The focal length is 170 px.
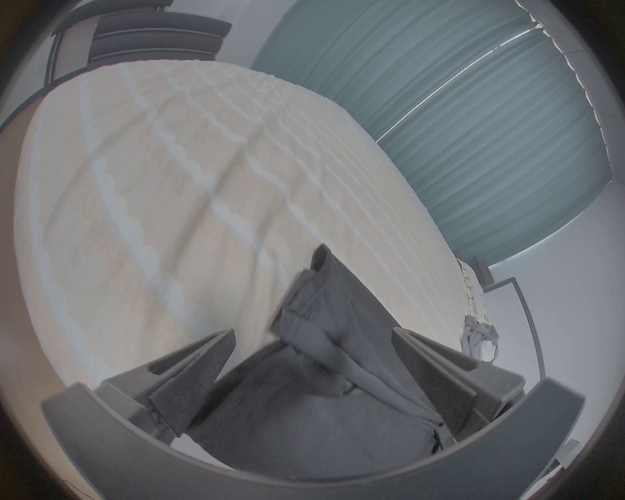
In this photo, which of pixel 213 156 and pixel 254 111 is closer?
pixel 213 156

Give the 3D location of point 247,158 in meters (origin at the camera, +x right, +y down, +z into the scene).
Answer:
(-0.079, -0.113, 0.185)

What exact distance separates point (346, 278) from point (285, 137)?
261 mm

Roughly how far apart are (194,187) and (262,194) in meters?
0.07

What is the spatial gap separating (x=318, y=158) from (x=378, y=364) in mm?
338

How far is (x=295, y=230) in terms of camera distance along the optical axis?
185mm

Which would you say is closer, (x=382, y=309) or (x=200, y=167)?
(x=200, y=167)

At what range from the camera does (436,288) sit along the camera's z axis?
1.422ft

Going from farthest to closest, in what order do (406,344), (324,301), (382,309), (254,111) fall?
(254,111) > (382,309) > (324,301) > (406,344)

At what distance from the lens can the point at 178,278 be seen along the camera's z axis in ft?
0.32

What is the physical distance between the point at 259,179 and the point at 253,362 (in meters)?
0.18

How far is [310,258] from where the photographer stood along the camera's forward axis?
0.593 feet

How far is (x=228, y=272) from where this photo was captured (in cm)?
12.3

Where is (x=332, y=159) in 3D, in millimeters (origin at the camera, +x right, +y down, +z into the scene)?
(45, -198, 339)

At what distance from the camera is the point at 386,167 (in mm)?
700

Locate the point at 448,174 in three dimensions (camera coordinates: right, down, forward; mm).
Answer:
(1197, -661, 1159)

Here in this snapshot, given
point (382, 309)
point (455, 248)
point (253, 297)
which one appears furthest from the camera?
point (455, 248)

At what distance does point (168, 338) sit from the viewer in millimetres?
80

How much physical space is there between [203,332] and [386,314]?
0.21 metres

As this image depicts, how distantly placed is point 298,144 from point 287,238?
21.0 centimetres

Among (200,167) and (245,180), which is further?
(245,180)

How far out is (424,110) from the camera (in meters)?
0.97

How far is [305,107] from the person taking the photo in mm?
430
